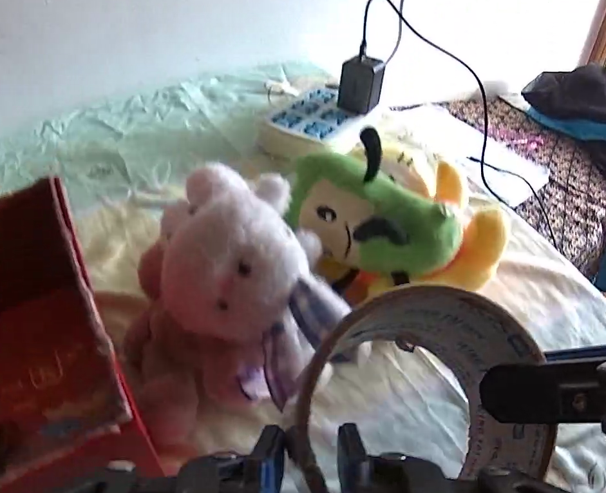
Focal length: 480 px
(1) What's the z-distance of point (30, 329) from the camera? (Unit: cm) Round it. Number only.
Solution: 29
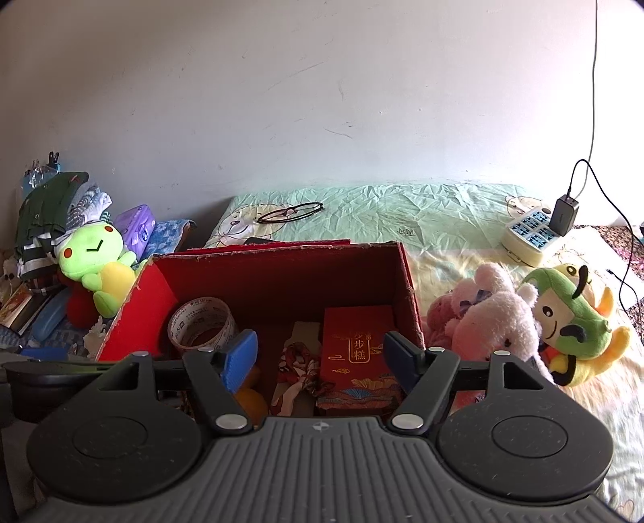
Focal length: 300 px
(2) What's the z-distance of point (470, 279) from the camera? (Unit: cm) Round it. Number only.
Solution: 29
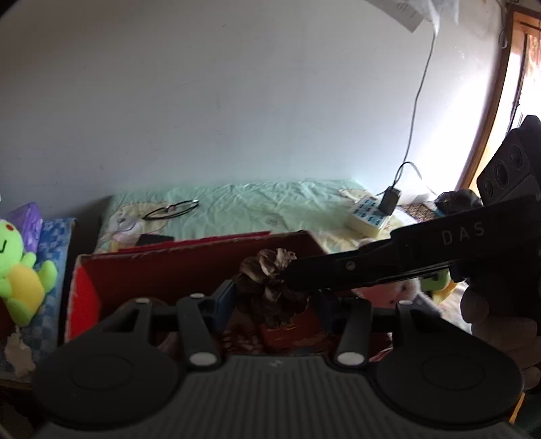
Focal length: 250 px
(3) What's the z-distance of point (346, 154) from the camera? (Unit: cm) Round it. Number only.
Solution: 79
